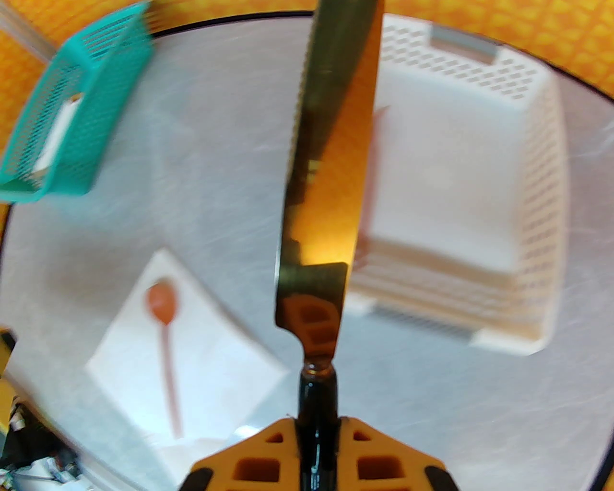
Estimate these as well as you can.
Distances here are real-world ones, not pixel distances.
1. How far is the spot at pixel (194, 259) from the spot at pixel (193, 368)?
Looks like 11.7 cm.
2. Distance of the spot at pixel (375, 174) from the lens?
It's 30.9 cm away.
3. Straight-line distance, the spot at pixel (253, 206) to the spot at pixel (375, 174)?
~12.8 cm
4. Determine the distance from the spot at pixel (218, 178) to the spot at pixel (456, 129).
Straight line: 27.0 cm.
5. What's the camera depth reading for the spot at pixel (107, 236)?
35.9 cm from the camera.
